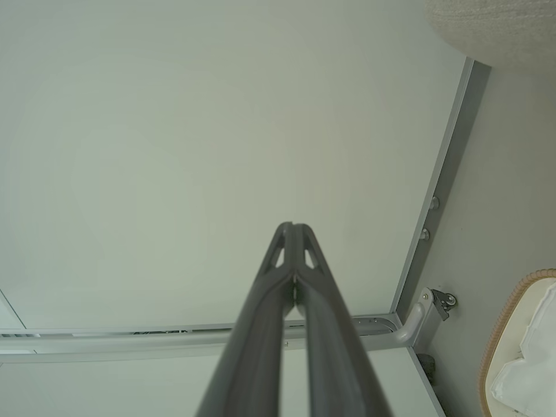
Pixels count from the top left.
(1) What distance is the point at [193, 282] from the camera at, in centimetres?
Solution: 79.2 cm
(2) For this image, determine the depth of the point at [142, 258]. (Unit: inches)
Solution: 29.0 in
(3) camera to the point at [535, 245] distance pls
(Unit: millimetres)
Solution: 492 mm
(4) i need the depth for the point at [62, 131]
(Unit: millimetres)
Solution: 568 mm
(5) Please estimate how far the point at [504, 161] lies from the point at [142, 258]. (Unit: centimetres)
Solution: 86.1 cm
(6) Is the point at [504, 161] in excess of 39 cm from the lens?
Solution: yes
